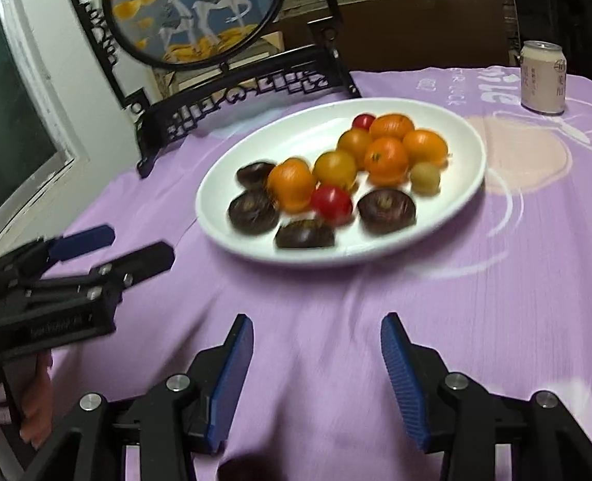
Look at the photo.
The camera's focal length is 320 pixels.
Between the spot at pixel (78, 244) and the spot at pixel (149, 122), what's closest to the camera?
The spot at pixel (78, 244).
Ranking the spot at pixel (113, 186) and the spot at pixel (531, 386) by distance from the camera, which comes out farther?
The spot at pixel (113, 186).
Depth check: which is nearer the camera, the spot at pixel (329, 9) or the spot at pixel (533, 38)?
The spot at pixel (329, 9).
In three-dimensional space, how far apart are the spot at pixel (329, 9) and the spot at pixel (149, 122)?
36.0 cm.
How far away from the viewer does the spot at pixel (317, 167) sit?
25.3 cm.
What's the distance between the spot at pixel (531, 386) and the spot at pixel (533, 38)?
103.6 cm.
